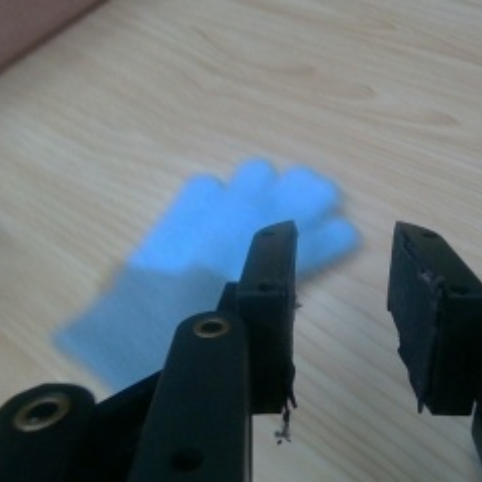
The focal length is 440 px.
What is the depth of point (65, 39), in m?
0.304
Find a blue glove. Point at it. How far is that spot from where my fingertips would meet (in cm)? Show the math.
Where the fingertips would meet: pixel (335, 266), depth ≈ 11.2 cm
Blue glove: pixel (187, 258), depth ≈ 18.8 cm
Forward = object depth - fingertip depth = 18.8 - 11.2 = 7.6 cm
Right of the fingertips ≈ -5.7 cm
Down from the fingertips ≈ 0.1 cm
Straight-line distance = √(forward² + right² + down²) = √(7.6² + (-5.7)² + 0.1²) = 9.5 cm
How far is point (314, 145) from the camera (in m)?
0.235
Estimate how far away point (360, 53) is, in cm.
27.3
